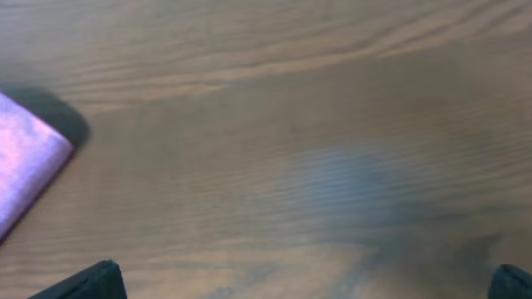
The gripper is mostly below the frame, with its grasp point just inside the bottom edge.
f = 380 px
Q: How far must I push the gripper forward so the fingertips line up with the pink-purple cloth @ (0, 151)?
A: 220 mm forward.
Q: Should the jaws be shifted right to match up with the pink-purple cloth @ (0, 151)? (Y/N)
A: N
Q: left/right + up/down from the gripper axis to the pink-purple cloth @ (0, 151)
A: 261 mm left, then 61 mm down.
